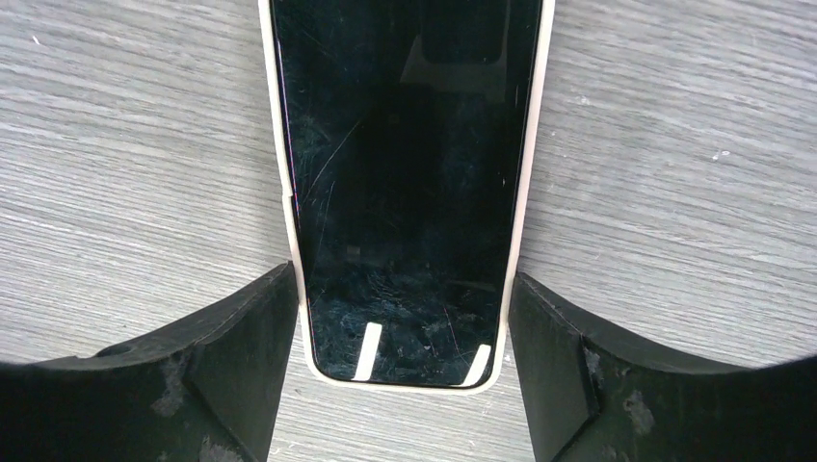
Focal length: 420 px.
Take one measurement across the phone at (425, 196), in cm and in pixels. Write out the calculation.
Actual size ~ 7.4 cm
Edges: (283, 196), (526, 196)
Size in the image = 526 - 283 = 243 px
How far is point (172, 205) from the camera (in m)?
0.151
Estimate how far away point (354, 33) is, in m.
0.107
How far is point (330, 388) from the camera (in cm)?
18.8
